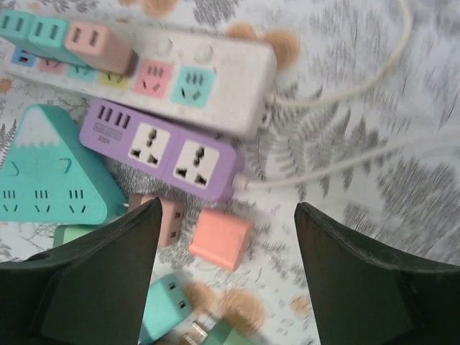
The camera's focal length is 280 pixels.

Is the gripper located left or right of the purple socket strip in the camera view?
right
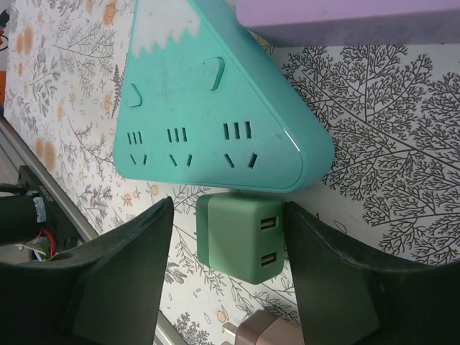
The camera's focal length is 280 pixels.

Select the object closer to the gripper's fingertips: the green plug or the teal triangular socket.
the green plug
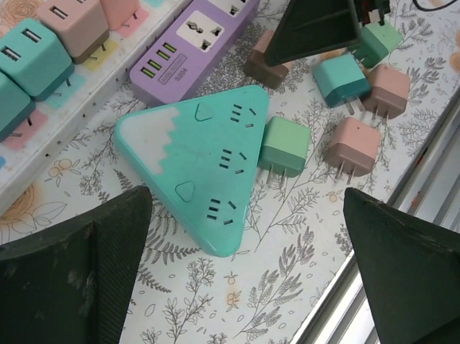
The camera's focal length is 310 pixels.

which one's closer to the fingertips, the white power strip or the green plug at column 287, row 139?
the green plug
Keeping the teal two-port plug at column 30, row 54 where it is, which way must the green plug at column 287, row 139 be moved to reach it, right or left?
left
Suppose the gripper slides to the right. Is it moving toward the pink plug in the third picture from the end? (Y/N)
N
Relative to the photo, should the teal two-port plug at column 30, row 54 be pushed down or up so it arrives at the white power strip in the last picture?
down
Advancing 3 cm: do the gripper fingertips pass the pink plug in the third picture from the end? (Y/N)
N
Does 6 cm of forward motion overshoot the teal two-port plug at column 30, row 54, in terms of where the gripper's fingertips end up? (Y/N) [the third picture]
N
